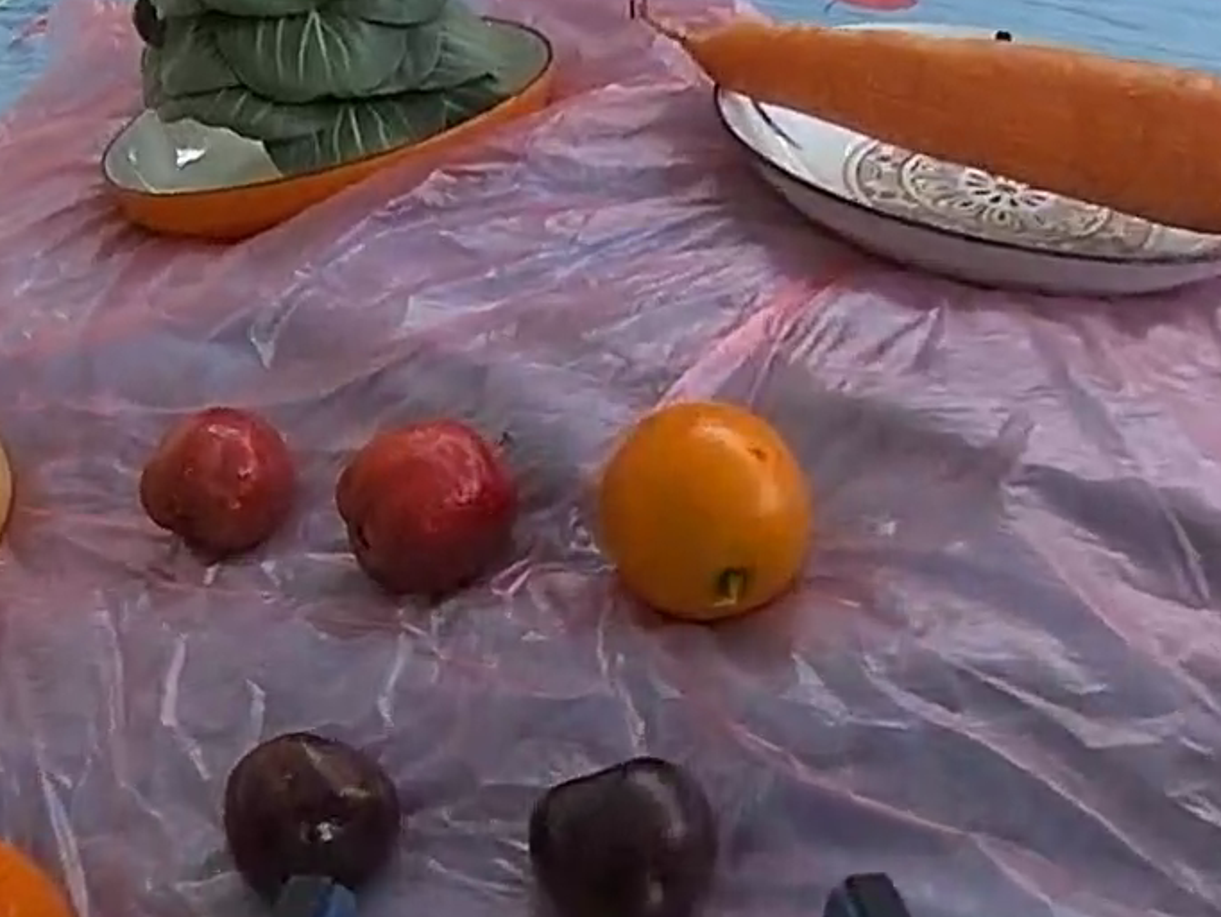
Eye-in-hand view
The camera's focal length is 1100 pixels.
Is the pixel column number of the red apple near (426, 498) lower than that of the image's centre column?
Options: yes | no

yes

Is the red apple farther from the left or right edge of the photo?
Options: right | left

right

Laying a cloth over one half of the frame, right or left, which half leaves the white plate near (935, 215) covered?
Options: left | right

right

